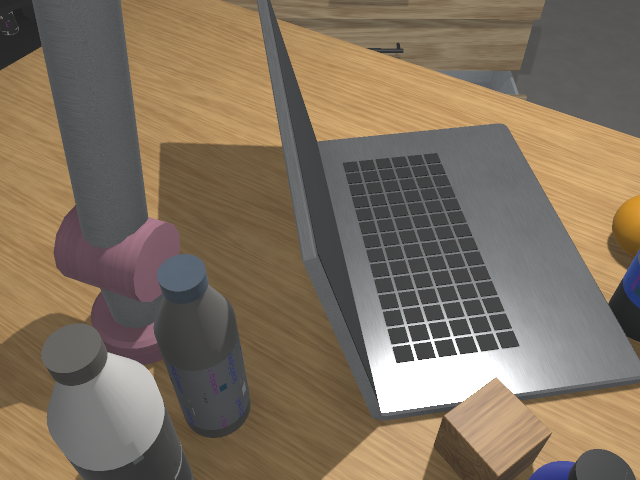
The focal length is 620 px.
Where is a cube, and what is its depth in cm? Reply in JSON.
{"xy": [490, 435], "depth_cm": 44.5}
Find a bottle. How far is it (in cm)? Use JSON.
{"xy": [108, 412], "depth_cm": 33.8}
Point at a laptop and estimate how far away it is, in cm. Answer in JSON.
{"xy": [441, 262], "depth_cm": 60.8}
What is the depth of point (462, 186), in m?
0.682
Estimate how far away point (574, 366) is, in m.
0.532
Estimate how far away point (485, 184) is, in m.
0.684
